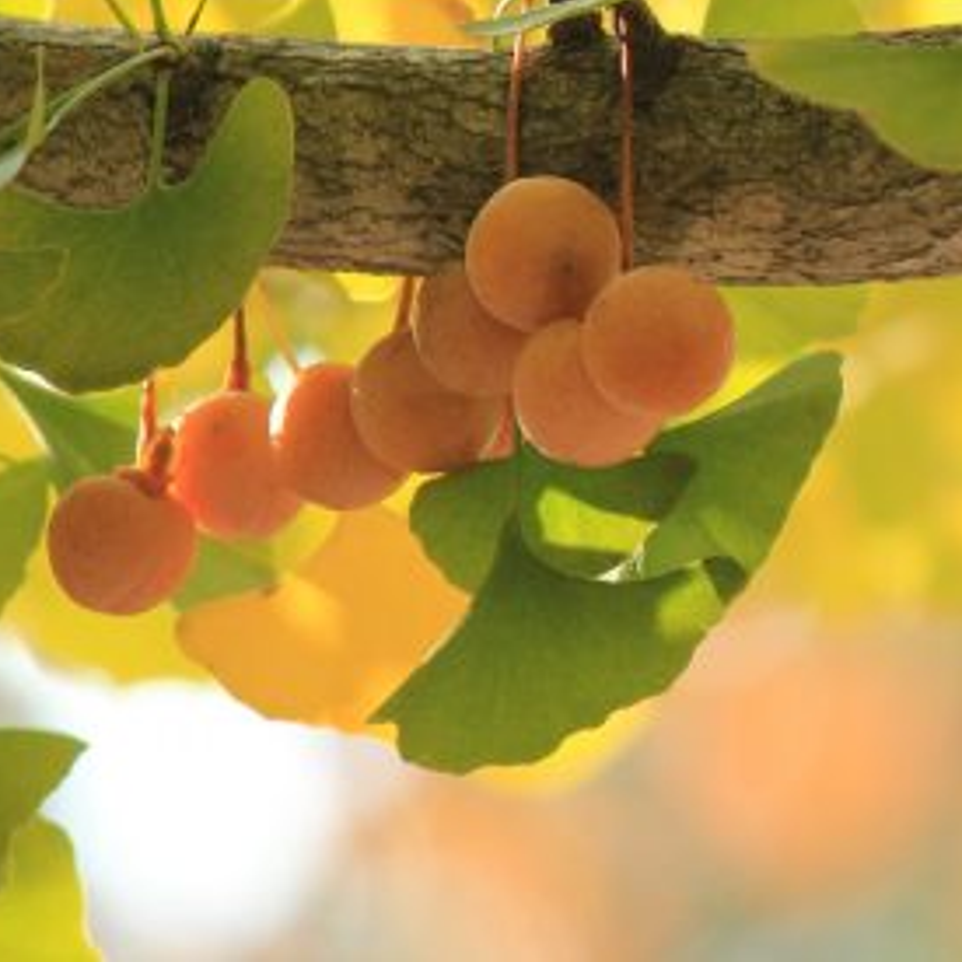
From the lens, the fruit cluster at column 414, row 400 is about 69.4 cm away.
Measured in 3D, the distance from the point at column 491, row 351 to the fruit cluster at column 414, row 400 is 2.2 cm.
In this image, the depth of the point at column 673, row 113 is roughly 71.5 cm.
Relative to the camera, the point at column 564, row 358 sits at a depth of 65.2 cm.
